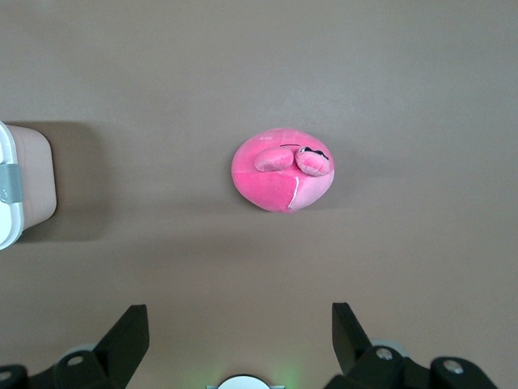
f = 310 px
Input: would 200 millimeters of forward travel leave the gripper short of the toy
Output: Yes.
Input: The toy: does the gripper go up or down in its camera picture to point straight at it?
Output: up
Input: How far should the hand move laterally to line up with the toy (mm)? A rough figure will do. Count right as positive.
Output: +50
